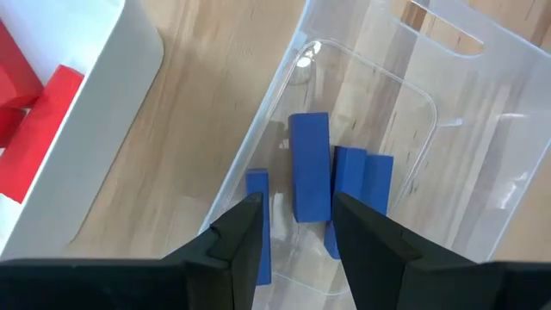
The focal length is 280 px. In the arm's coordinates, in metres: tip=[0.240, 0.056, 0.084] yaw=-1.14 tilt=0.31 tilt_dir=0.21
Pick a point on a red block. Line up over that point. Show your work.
Red block: at (20, 82)
Spot straight below the gripper: (281, 176)
Offset right in the image ≈ -0.163 m
Offset up in the image ≈ 0.063 m
Image right, in the arm's axes = (cos(yaw), sin(yaw)) = (cos(-1.14), sin(-1.14)) = (0.418, -0.909)
Image up, in the arm's axes = (-sin(yaw), cos(yaw)) = (0.909, 0.418)
Move = offset right · image right + offset up · image up = -0.163 · (0.418, -0.909) + 0.063 · (0.909, 0.418) = (-0.011, 0.175) m
Target = tip + move = (0.240, 0.056) + (-0.011, 0.175) = (0.229, 0.231) m
Length of the move = √((-0.011)² + 0.175²) = 0.175 m
Already lined up (within 0.02 m)? 0.175 ≥ 0.02, so no
